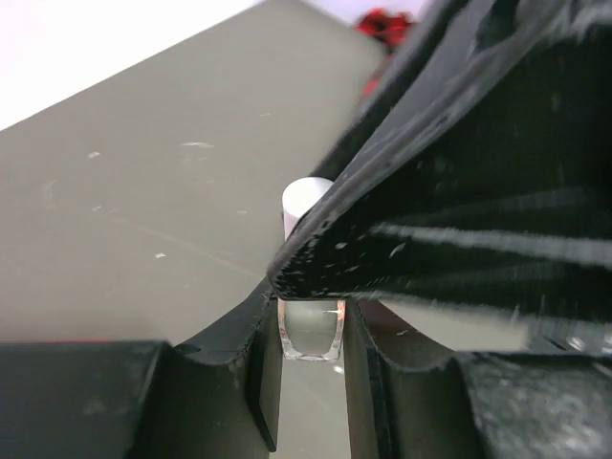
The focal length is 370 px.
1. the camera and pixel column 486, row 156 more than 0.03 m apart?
yes
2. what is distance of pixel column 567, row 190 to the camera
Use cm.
Roughly 7 cm.
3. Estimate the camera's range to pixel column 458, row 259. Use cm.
Pixel column 458, row 259 sits about 8 cm away.
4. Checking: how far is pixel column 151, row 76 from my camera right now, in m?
Close to 0.60 m.
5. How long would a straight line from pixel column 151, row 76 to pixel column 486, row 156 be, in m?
About 0.65 m apart.
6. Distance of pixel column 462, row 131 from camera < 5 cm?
no
